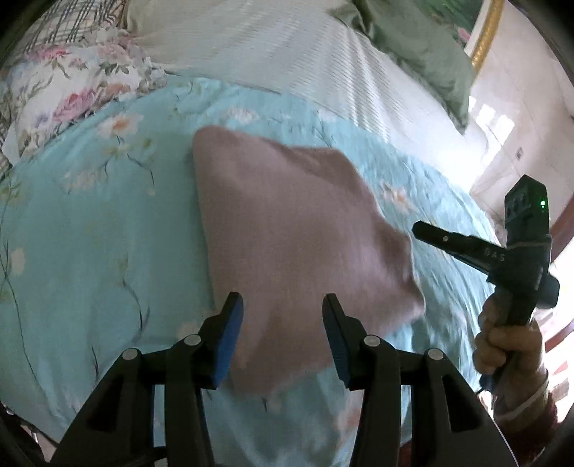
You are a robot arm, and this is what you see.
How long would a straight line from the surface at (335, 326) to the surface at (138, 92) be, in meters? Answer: ~0.578 m
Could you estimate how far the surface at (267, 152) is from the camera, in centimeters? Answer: Looks like 28.6 cm.
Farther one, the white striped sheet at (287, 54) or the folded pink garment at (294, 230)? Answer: The white striped sheet is further away.
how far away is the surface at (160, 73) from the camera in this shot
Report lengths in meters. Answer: Roughly 0.393 m.
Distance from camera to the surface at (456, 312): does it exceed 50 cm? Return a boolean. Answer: False
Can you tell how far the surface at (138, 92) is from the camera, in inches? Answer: 13.5 in or so.
